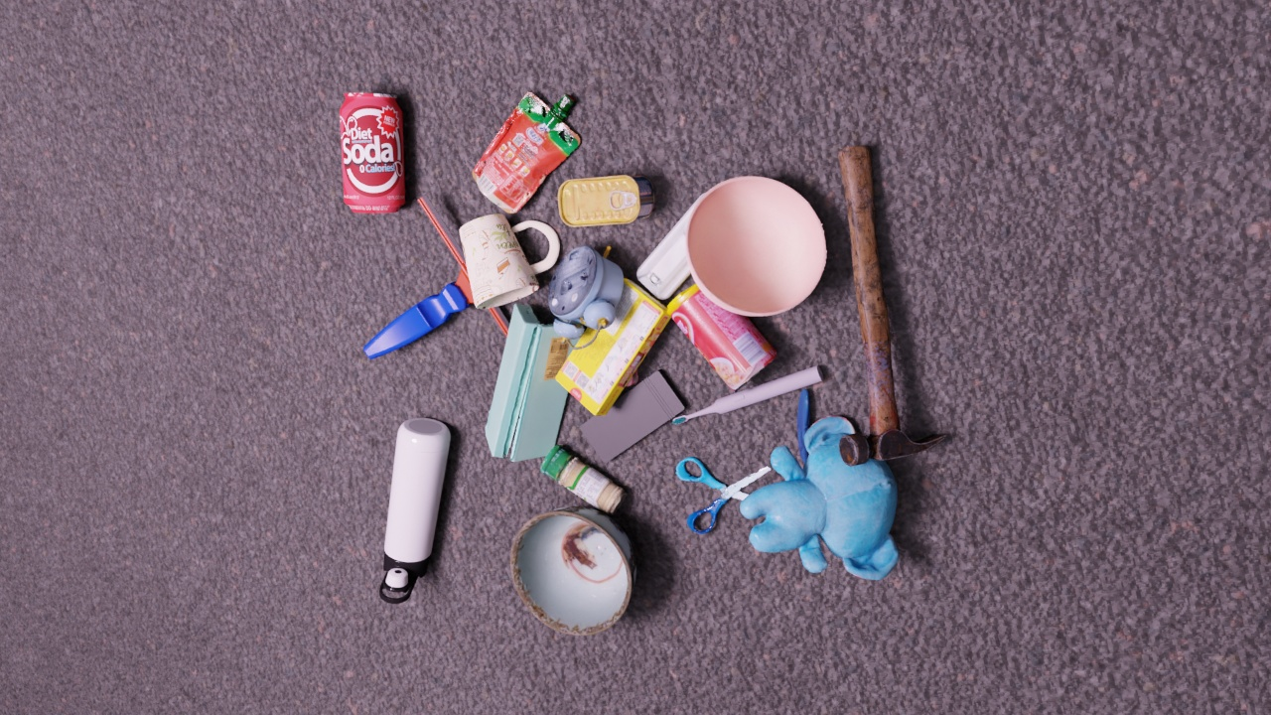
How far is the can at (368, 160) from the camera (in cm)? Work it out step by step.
Edges: (369, 92), (375, 213)
Physical span ≈ 15.1 cm
Span in pixels = √((375 - 369)² + (213 - 92)²) = 121 px
Focal length ≈ 910 px
Distance from the camera = focal length × physical span / span in pixels = 910 × 15.1 / 121 = 113.6 cm
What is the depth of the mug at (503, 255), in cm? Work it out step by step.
Edges: (463, 250), (560, 250)
Physical span ≈ 11.8 cm
Span in pixels = 560 - 463 = 97 px
Distance from the camera = focal length × physical span / span in pixels = 910 × 11.8 / 97 = 110.7 cm
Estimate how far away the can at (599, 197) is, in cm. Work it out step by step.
Edges: (558, 204), (654, 196)
Physical span ≈ 11.1 cm
Span in pixels = √((654 - 558)² + (204 - 196)²) = 96 px
Distance from the camera = focal length × physical span / span in pixels = 910 × 11.1 / 96 = 105.2 cm
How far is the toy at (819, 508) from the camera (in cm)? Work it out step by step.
Edges: (820, 418), (820, 572)
Physical span ≈ 16.8 cm
Span in pixels = 572 - 418 = 154 px
Distance from the camera = focal length × physical span / span in pixels = 910 × 16.8 / 154 = 99.3 cm
